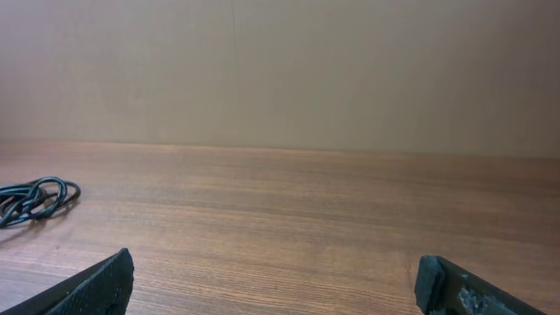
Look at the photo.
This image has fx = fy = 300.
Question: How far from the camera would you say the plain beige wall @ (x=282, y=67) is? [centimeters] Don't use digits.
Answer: Fifty-nine centimetres

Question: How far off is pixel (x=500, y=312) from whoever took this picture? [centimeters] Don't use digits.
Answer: Six centimetres

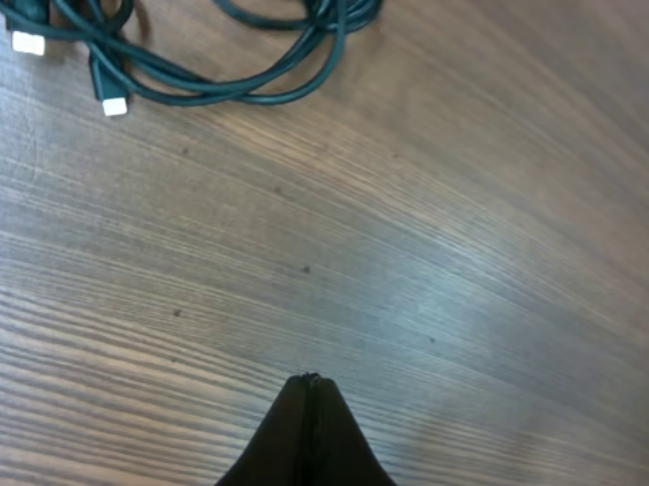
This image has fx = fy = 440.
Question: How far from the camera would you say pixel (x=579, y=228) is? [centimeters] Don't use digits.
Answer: Thirty-seven centimetres

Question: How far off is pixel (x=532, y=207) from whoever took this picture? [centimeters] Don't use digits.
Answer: Thirty-five centimetres

